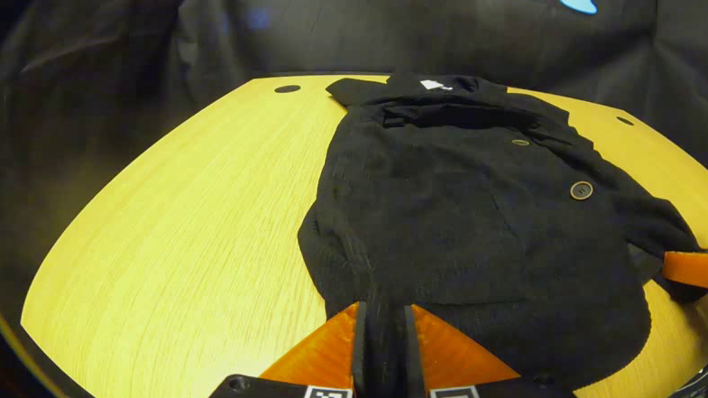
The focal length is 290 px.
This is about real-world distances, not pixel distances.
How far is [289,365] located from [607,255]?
8.28 inches

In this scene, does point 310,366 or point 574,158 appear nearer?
point 310,366

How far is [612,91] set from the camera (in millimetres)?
569

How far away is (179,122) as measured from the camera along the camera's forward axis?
68.4 centimetres

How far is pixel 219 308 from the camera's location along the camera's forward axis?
0.473 ft

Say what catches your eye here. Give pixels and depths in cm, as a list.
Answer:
- yellow wooden table (172,242): 18.5 cm
- black cloth wall (398,25): 61.8 cm
- black buttoned garment (479,224): 18.4 cm

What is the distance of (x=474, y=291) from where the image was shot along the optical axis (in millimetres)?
141

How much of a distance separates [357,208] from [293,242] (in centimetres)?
5.2

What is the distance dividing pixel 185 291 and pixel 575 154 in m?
0.367

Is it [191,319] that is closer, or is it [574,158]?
[191,319]

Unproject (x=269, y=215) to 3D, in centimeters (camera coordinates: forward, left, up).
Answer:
(21.3, 6.5, -1.4)

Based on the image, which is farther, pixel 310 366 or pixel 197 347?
pixel 197 347

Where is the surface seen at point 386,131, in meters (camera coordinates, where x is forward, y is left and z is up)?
(0.291, -0.033, 0.081)

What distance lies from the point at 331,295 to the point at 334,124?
0.262 metres

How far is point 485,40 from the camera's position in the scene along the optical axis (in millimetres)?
597

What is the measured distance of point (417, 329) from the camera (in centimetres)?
10.5

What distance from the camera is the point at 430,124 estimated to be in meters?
0.316

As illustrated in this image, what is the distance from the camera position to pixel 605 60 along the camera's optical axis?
52.2 centimetres
